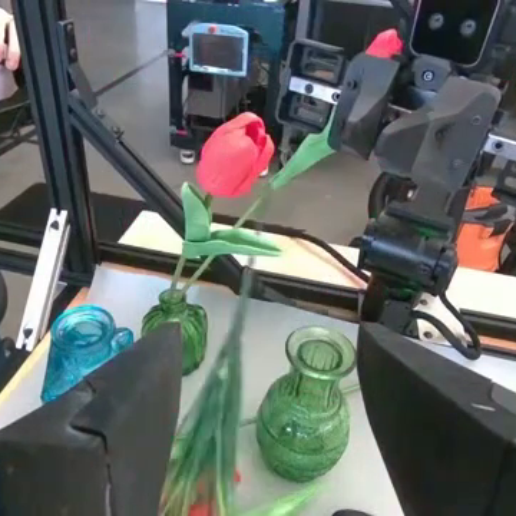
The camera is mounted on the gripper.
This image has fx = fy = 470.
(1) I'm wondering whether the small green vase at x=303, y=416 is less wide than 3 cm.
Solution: No.
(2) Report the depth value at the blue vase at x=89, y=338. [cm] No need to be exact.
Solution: About 34 cm.
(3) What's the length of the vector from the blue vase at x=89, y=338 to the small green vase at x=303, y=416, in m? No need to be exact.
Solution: About 0.17 m.
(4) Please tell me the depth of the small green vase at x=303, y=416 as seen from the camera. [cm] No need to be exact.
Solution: About 34 cm.
